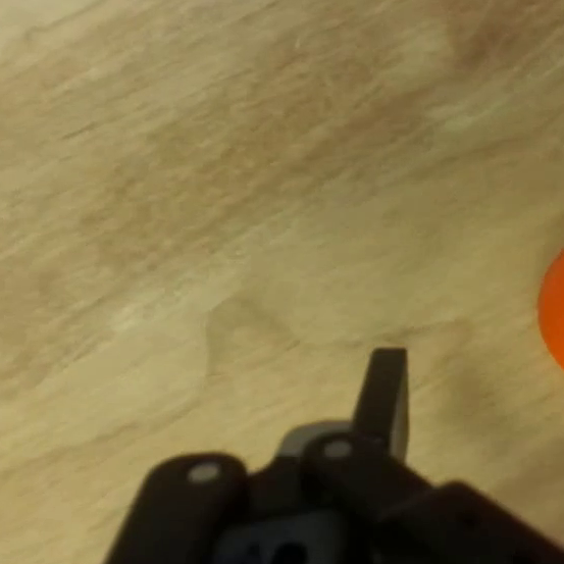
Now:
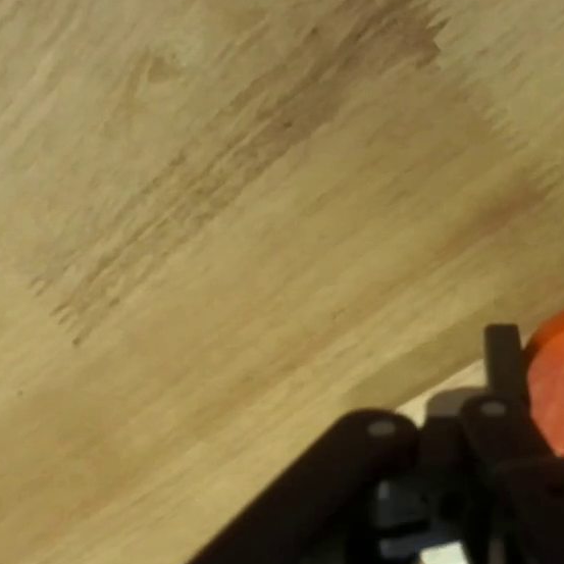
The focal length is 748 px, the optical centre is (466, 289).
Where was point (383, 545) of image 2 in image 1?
on the gripper
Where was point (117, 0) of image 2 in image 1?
out of view
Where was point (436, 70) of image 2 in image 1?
out of view
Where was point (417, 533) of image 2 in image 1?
on the gripper
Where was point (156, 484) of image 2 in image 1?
out of view
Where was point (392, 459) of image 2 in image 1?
on the gripper
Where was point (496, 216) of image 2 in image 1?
out of view
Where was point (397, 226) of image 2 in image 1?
out of view
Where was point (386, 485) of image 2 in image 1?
on the gripper
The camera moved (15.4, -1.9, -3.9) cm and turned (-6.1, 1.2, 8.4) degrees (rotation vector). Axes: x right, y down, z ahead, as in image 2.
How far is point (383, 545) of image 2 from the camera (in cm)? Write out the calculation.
In image 1: it moves with the camera, so can't triangulate
Depth by eye ≈ 11.7 cm
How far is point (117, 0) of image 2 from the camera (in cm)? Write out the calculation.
In image 1: out of view, so can't triangulate
Depth by eye ≈ 19.2 cm
